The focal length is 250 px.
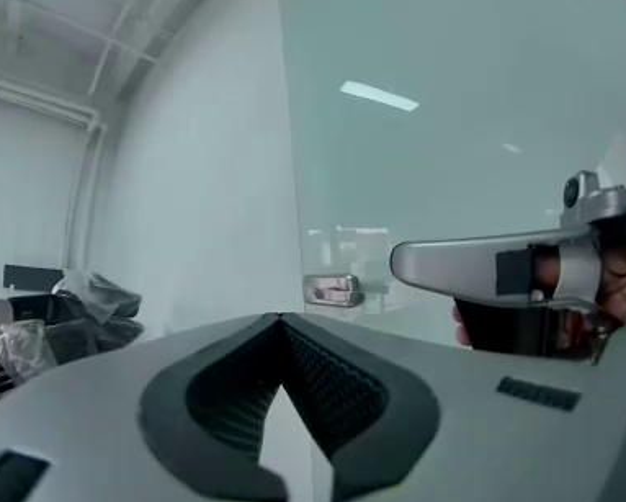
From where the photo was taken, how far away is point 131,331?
45.11 inches

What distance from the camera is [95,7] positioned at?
1228 millimetres

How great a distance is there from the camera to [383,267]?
604 mm

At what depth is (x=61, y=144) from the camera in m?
1.975

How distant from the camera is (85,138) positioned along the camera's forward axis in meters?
2.183

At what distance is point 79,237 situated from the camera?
7.348ft

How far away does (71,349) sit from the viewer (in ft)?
2.905
